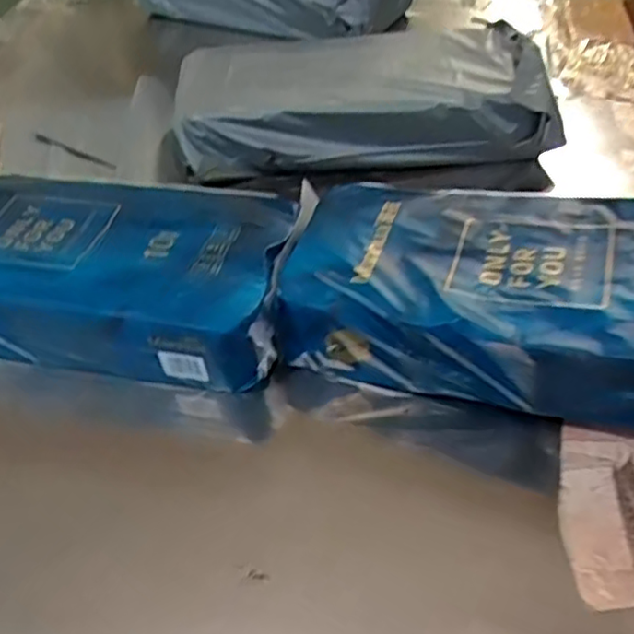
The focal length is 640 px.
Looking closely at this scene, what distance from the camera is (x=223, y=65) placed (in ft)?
3.197

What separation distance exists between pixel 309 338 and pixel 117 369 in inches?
8.78

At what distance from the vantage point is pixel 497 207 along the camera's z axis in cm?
71.2

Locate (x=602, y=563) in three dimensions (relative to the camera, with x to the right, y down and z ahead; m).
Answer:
(0.246, 0.213, 0.549)

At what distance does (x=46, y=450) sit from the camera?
2.312ft

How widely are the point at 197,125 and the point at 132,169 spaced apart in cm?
14.6

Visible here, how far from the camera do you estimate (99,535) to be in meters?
0.662

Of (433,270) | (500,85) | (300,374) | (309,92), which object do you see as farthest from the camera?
(309,92)

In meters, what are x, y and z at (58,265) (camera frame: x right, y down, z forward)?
(-0.281, -0.056, 0.691)

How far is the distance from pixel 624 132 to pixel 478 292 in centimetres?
55.9

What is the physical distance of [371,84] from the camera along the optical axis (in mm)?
930

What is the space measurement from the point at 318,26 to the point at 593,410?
0.840 metres

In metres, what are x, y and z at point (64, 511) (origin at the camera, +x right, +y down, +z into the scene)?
(-0.268, 0.207, 0.675)

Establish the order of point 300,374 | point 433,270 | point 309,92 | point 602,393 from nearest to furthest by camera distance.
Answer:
point 602,393, point 433,270, point 300,374, point 309,92

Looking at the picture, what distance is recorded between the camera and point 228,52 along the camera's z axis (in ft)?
3.232

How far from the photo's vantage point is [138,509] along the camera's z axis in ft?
2.197

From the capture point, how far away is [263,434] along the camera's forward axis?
2.503 feet

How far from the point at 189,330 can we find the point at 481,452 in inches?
13.63

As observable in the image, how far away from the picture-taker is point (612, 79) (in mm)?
1123

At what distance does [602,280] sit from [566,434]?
0.159m

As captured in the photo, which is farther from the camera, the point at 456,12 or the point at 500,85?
the point at 456,12

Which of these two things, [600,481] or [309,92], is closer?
[600,481]

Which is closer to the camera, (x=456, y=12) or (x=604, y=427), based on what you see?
(x=604, y=427)
